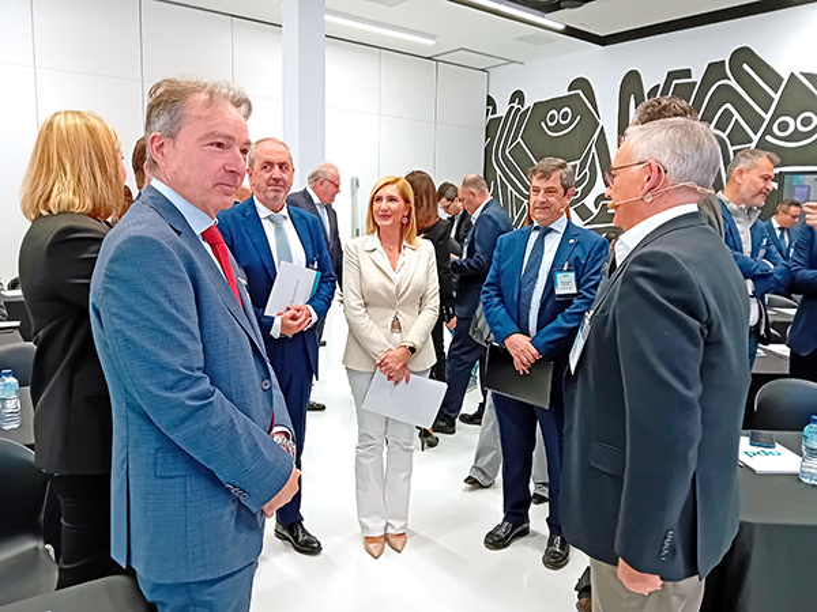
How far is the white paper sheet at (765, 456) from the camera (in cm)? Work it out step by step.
Edges: (738, 452), (800, 465)
Physical span ≈ 20.2 cm
Span in the image = √((800 − 738)² + (465 − 452)²) = 63 px
Focal length ≈ 590 px
Depth = focal length × physical span ÷ span in the image = 590 × 20.2 ÷ 63 = 189.2 cm
